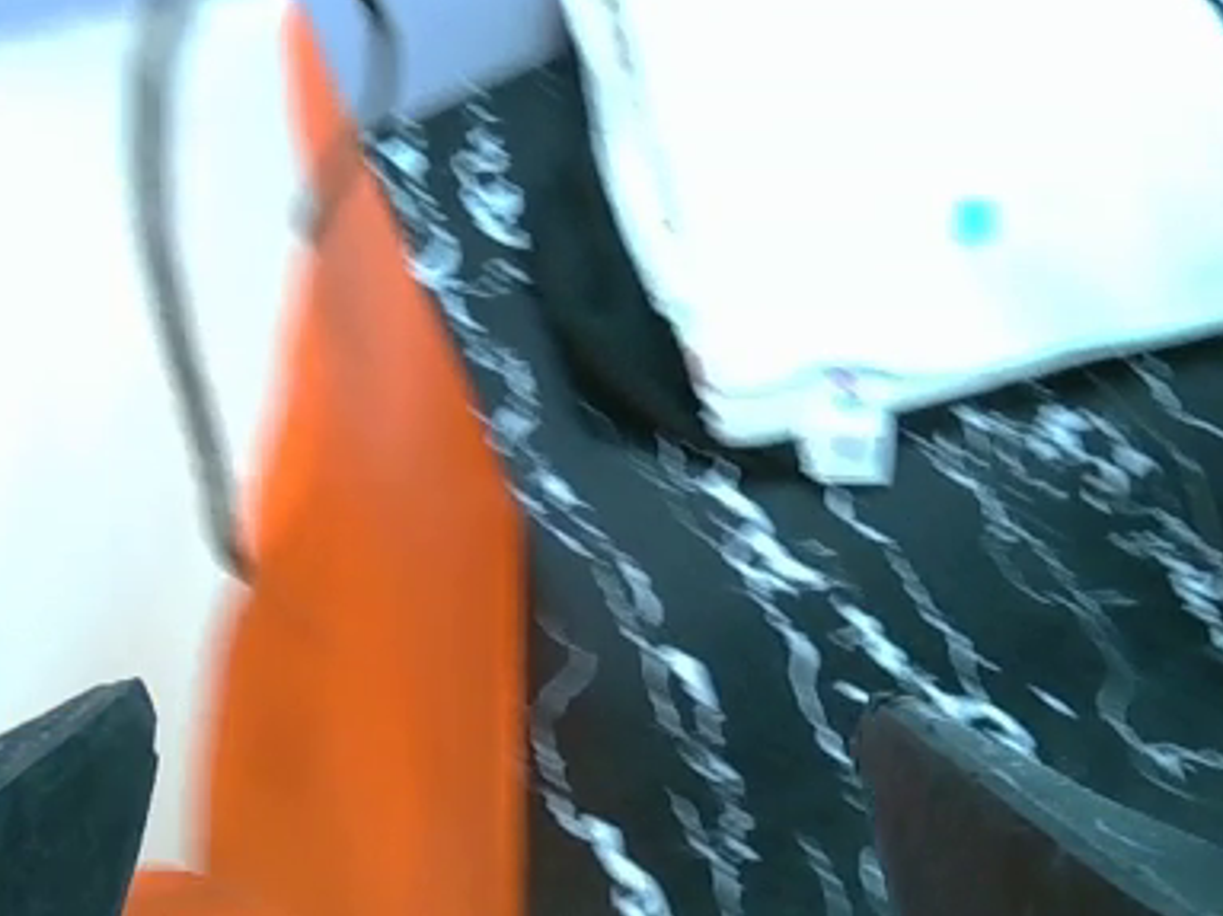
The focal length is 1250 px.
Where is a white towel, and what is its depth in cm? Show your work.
Pixel: (940, 145)
Edges: (626, 241), (1205, 3)
Span in the image = sqrt((1205 - 626)^2 + (241 - 3)^2) = 626 px
Physical span: about 26.1 cm
Distance = focal length * physical span / span in the image = 1250 * 26.1 / 626 = 52.1 cm
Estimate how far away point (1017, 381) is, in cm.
51.2
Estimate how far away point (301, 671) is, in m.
0.249
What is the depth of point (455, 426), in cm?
41.8
